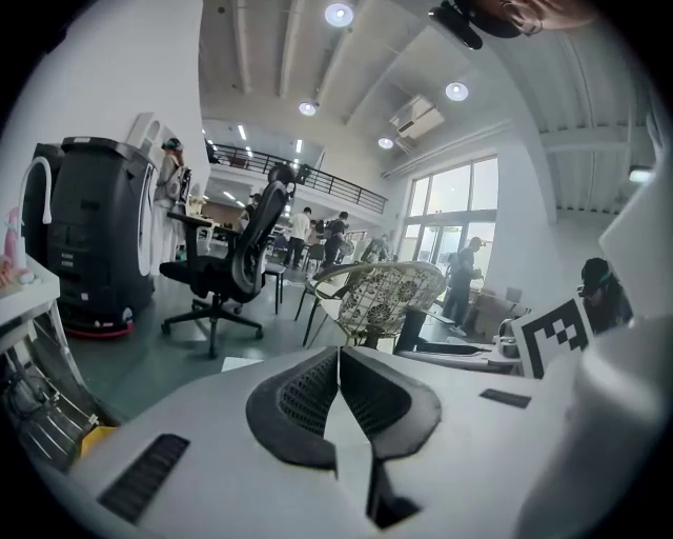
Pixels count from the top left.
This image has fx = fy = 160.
(1) hey which is further back, the spot at pixel <361, 271> or the spot at pixel <430, 133>
Solution: The spot at pixel <430, 133>.
(2) Distance of the spot at pixel <383, 291> relative to the spot at pixel <361, 271>?
Solution: 0.3 ft.
(3) how about the spot at pixel <318, 151>, is it farther than 7 ft from the camera
Write 1 for yes and 0 for no.
Solution: 1
(4) What's the distance from my viewpoint to the spot at pixel <383, 291>?
Solution: 1.5 ft.
(5) How distant is the spot at pixel <450, 180> from the spot at pixel <318, 151>?
Solution: 15.3 ft.
